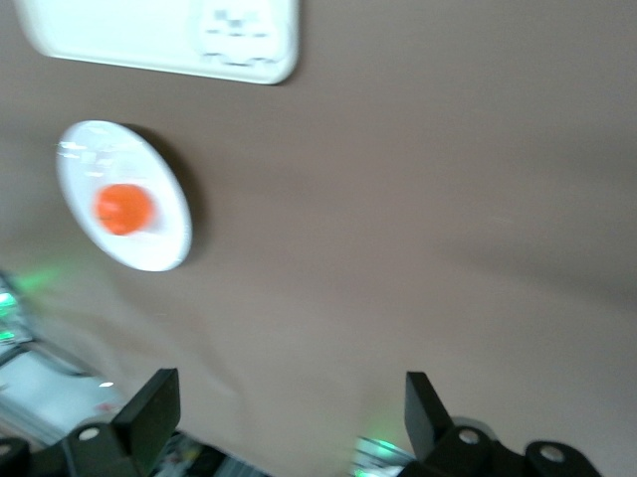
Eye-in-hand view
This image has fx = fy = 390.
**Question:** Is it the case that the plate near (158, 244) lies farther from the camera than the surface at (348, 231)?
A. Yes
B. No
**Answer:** A

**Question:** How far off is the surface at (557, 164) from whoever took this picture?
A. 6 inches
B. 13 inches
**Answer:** B

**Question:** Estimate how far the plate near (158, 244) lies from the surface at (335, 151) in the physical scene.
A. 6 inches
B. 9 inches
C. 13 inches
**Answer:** C

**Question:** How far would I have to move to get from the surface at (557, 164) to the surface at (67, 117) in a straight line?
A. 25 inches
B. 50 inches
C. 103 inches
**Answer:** A

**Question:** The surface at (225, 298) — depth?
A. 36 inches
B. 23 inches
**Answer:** B

